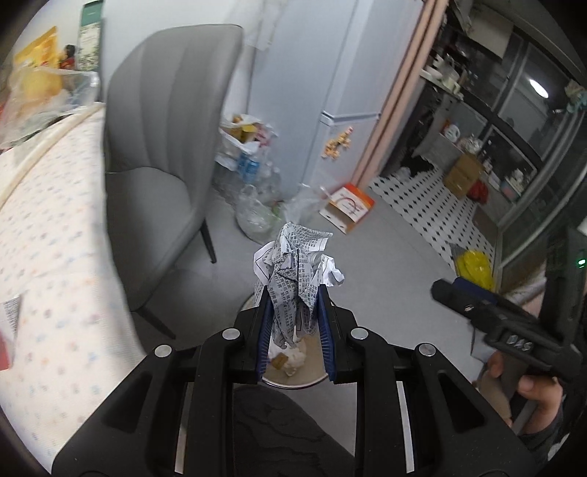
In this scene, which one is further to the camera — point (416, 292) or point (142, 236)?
point (416, 292)

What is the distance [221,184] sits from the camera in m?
1.138

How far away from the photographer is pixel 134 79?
42.0 centimetres

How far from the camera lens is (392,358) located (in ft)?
0.211

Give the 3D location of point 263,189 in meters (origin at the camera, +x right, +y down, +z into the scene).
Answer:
(-0.134, -0.211, 1.016)

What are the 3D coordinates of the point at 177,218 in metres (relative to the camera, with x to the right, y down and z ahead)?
(-0.296, -0.042, 0.521)

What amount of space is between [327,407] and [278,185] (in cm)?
102.8

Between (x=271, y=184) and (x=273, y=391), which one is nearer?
(x=273, y=391)

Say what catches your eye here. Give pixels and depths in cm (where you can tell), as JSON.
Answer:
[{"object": "patterned cloth", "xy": [48, 239]}, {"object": "crumpled printed paper", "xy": [297, 271], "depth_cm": 11.8}, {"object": "round white trash bin", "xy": [312, 379], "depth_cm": 39.6}]

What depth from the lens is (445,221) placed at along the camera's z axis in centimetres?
156.2

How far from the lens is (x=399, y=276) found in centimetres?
112.6

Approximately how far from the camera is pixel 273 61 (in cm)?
77.3

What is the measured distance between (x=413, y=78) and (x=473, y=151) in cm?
177.2

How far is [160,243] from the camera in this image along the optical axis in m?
0.469

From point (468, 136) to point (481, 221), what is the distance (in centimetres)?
103.3

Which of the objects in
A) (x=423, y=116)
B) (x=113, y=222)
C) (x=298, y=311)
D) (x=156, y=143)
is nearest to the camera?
(x=298, y=311)

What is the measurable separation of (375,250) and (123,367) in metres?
1.236

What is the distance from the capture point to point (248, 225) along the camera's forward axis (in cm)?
96.5
